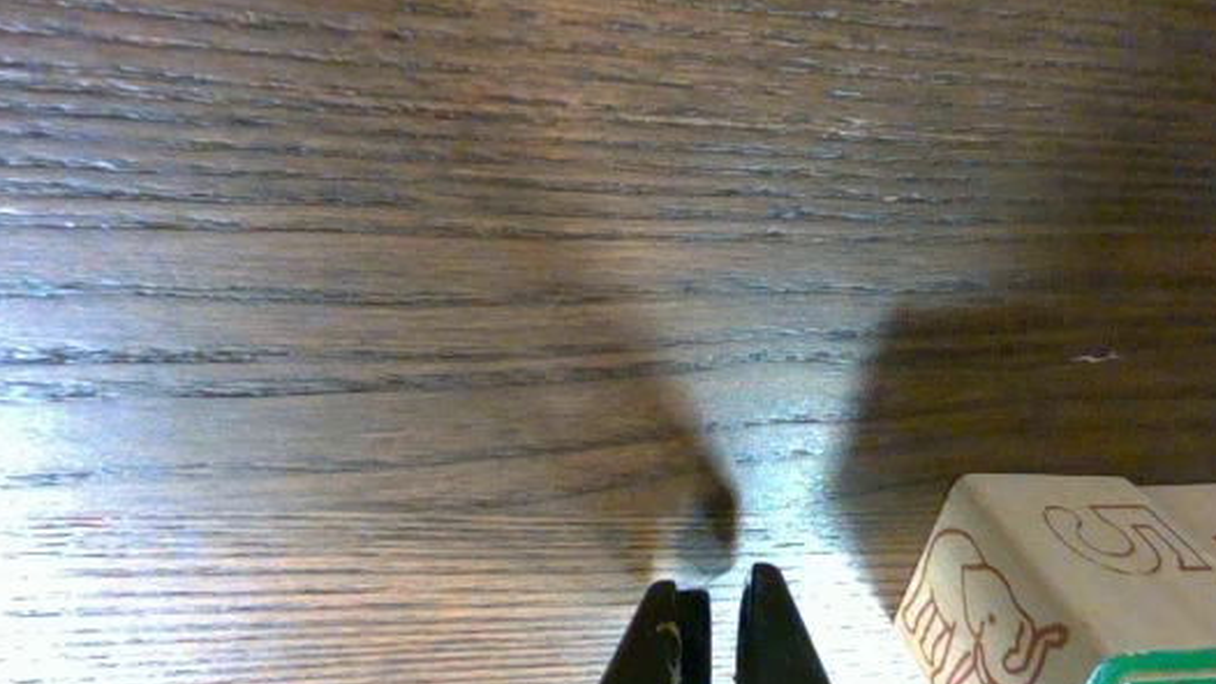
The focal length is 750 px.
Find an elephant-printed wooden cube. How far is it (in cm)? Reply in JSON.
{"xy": [1066, 583], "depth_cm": 8.7}
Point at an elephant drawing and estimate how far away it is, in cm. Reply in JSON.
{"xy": [967, 622], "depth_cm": 9.6}
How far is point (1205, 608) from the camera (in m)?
0.09
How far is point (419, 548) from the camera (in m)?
0.09
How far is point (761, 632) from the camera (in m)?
0.08
